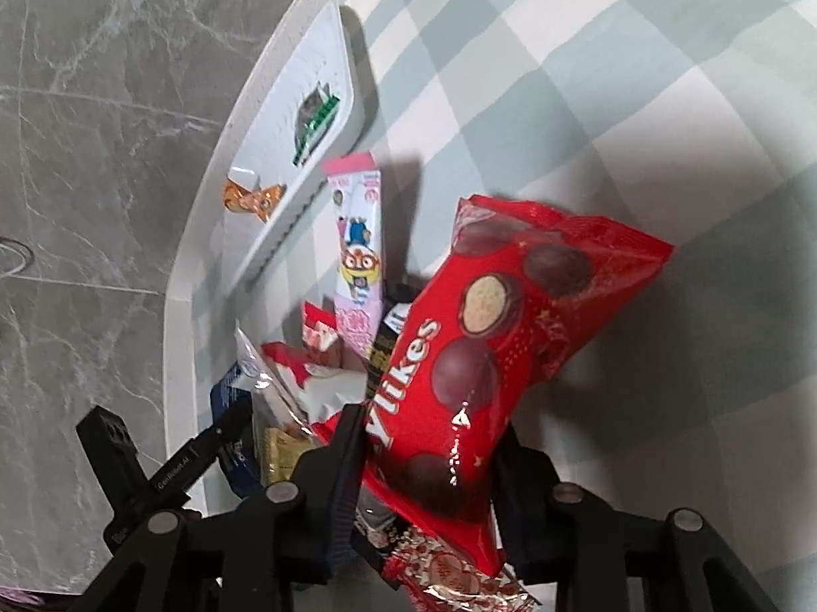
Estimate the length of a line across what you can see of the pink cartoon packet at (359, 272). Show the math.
Actual size ≈ 10.4 cm
Edge pixels: (352, 154), (364, 357)
Apparent size = √((364 − 352)² + (357 − 154)²) = 203 px
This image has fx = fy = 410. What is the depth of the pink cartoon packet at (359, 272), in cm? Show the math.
Depth = focal length × actual size / apparent size = 410 × 10.4 / 203 = 21.0 cm
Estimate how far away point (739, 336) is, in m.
0.09
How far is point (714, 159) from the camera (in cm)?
9.9
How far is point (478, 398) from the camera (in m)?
0.09
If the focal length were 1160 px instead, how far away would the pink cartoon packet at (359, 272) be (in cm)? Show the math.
Depth = focal length × actual size / apparent size = 1160 × 10.4 / 203 = 59.4 cm
